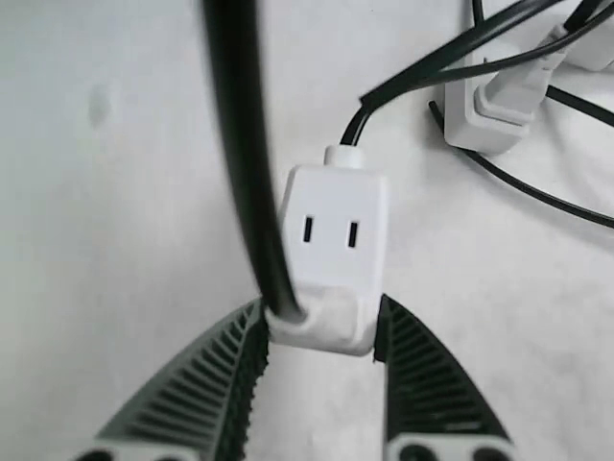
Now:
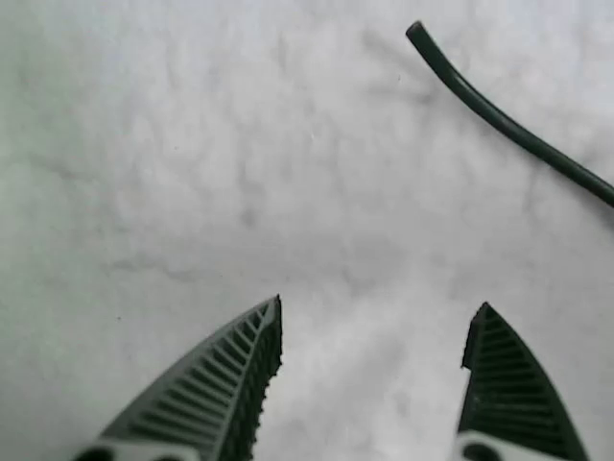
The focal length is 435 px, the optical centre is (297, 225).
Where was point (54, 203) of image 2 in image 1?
out of view
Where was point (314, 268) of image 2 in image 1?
out of view
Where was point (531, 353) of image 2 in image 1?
on the gripper
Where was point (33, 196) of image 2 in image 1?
out of view
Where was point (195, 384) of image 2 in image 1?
on the gripper
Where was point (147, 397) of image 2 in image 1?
on the gripper
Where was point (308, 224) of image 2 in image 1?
out of view
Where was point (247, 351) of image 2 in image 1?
on the gripper
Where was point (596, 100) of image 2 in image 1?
out of view
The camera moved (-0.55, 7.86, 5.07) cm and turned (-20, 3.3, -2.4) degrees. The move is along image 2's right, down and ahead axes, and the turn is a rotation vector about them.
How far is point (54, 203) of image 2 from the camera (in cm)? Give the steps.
Same point in image 1: out of view, so can't triangulate
Depth ≈ 14.0 cm
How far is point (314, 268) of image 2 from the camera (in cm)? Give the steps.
Same point in image 1: out of view, so can't triangulate
Depth ≈ 13.8 cm
